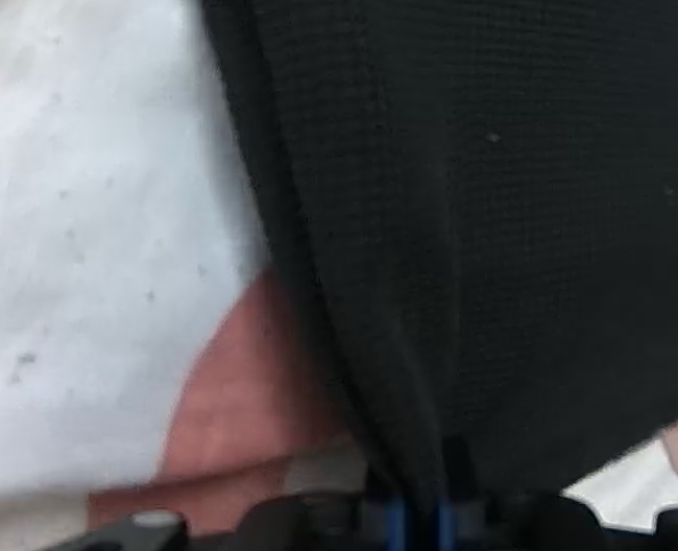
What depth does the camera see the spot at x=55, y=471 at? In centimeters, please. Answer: Approximately 12.3 centimeters.
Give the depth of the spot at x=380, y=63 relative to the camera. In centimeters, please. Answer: Depth: 12.4 centimeters.
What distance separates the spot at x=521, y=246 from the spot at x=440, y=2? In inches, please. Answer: They're about 2.4 inches apart.
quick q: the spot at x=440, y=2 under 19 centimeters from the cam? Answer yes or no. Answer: Yes.
